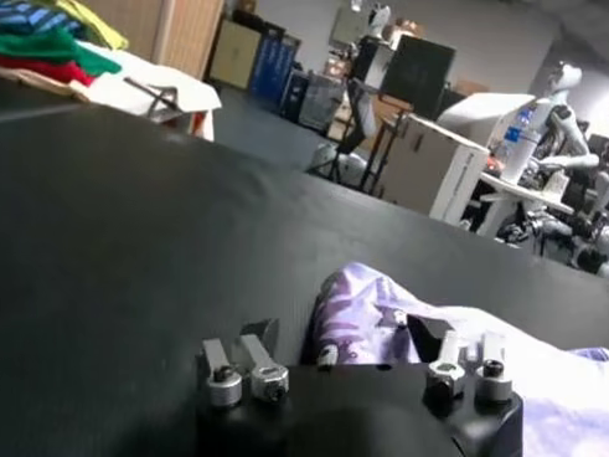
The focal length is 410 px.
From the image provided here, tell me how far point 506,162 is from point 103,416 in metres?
1.534

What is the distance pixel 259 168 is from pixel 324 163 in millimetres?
3362

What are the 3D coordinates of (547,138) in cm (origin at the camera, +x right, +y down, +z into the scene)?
(170.8, -63.1, 274.0)

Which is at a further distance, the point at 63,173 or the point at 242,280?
the point at 63,173

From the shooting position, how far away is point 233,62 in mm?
6779

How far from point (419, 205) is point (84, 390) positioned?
1.379m

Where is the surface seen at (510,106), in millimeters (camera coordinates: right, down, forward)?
(1227, -727, 2341)

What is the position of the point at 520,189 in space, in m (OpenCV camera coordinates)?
(0.774, -0.140, 1.408)

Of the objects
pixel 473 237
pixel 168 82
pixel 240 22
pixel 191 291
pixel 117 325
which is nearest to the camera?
pixel 117 325

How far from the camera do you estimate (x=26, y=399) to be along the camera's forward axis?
0.166 metres

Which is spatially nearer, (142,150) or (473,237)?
(142,150)

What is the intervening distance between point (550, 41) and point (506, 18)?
27.46 inches

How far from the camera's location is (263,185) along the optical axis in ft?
1.609

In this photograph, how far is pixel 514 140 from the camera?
1.441 metres

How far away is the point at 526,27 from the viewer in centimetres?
558.5

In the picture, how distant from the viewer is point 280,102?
6.693 m

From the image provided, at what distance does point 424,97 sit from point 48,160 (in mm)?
2007

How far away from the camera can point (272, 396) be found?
0.152 m

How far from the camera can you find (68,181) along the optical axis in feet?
1.124

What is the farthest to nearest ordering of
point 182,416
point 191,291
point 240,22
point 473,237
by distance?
1. point 240,22
2. point 473,237
3. point 191,291
4. point 182,416

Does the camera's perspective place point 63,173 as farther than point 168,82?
No

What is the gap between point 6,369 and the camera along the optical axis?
175mm

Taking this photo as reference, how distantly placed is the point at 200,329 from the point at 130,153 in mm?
282
